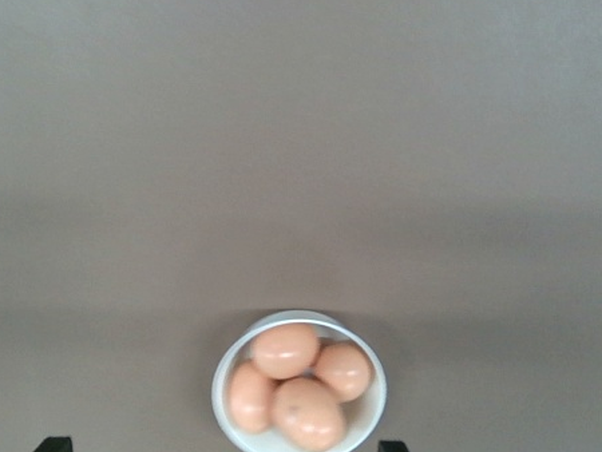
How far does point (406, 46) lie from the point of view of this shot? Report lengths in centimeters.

around 35.0 cm

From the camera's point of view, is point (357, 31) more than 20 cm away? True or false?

true

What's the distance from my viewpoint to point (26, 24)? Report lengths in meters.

around 0.331 m

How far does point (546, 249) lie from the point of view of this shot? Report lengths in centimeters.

around 39.0 cm

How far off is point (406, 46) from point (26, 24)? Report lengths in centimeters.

around 24.7 cm

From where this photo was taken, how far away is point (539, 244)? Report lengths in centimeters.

around 38.9 cm

